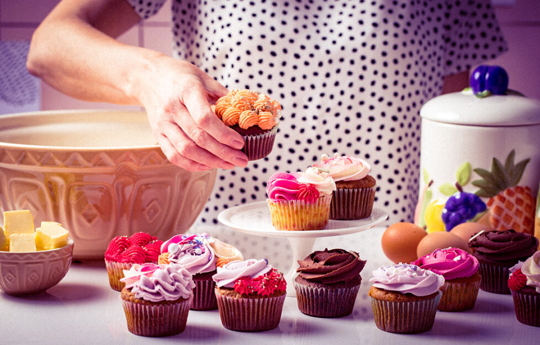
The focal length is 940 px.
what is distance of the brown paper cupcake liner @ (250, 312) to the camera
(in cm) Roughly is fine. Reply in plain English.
90 centimetres or so.

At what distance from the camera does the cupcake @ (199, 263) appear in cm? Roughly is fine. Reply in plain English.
Roughly 96 centimetres from the viewpoint.

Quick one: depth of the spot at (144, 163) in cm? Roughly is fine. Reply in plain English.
It's 105 centimetres away.

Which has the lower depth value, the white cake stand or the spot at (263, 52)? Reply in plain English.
The white cake stand sits closer.

